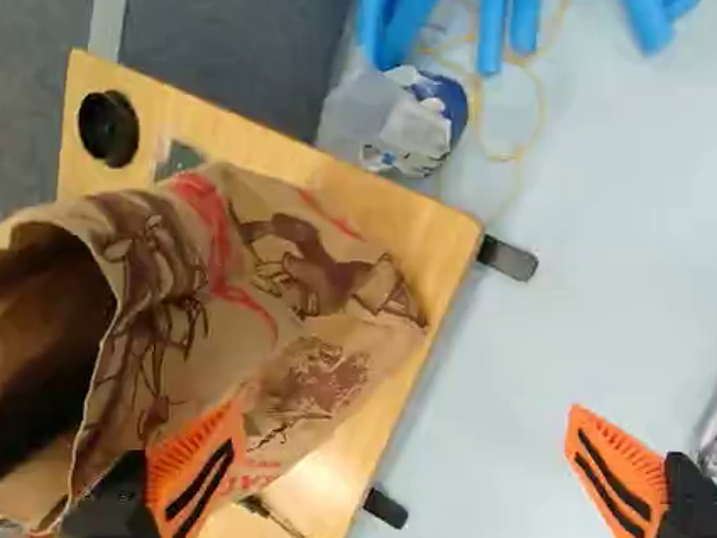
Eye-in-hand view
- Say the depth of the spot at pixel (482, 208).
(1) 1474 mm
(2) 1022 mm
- 2
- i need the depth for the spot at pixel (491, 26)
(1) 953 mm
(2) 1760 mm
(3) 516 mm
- 1
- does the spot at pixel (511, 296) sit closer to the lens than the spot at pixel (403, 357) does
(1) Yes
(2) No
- 2
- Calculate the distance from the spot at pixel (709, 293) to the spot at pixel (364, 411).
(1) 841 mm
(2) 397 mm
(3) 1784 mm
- 1
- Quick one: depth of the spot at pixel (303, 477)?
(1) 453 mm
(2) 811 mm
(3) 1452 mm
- 1
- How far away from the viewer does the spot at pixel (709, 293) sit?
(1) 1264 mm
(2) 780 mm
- 2
